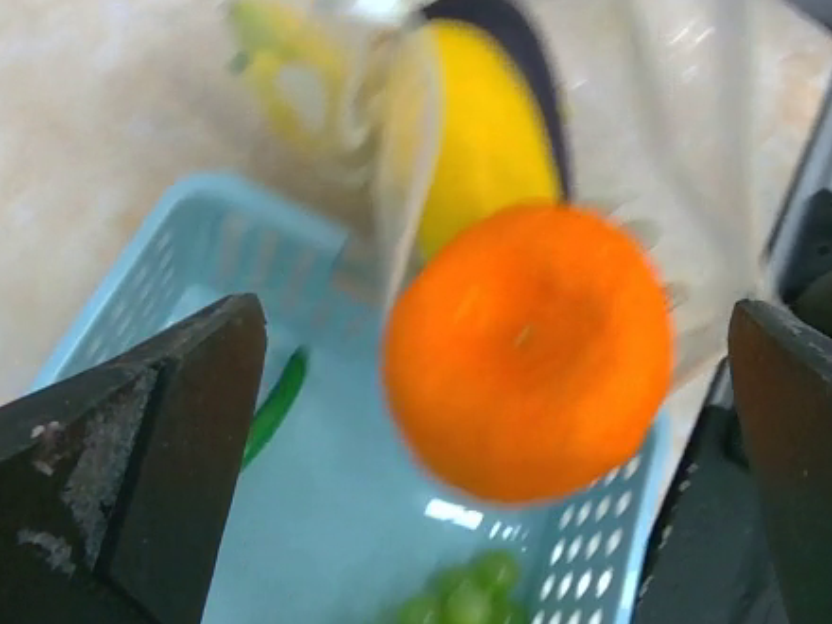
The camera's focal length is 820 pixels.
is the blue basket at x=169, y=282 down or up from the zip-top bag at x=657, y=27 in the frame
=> Down
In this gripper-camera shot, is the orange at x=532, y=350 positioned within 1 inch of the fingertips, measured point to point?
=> No
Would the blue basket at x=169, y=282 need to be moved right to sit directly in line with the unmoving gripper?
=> Yes
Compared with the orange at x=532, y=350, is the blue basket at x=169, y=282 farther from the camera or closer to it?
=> Farther
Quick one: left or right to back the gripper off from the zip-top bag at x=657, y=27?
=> Left
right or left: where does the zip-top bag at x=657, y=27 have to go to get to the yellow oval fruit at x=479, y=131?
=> Left
